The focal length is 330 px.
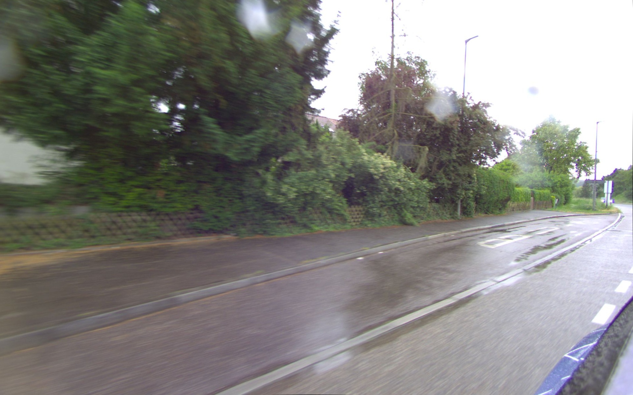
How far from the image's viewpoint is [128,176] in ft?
22.7

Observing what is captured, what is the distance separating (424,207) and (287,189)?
753 centimetres

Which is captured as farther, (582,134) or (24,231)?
(582,134)

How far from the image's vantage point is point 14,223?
5485 mm

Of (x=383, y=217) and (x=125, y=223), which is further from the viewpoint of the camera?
(x=383, y=217)

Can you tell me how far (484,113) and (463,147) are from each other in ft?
5.06

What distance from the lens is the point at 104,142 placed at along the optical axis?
250 inches

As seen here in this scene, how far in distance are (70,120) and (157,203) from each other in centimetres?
209

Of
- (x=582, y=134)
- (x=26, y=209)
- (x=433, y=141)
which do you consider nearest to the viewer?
(x=26, y=209)

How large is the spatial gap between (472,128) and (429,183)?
4.18 m

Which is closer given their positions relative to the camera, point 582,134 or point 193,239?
point 193,239

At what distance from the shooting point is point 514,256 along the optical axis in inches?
301

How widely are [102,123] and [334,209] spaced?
6304 mm

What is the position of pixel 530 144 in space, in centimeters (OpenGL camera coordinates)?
(3047, 666, -4575)

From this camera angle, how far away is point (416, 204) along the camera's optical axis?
12.1 meters

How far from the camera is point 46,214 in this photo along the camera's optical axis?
5975mm

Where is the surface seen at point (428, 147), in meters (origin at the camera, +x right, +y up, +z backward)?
(5.14, 1.94, -14.44)

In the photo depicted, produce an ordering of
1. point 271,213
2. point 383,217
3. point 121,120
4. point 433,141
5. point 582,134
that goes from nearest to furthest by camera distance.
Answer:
point 121,120 → point 271,213 → point 383,217 → point 433,141 → point 582,134

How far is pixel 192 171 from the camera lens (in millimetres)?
7443

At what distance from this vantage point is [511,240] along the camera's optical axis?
32.8 feet

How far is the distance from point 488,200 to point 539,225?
3242 millimetres

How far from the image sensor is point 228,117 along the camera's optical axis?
6.96 meters

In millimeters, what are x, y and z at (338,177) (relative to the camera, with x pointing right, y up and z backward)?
(808, 474, -10128)
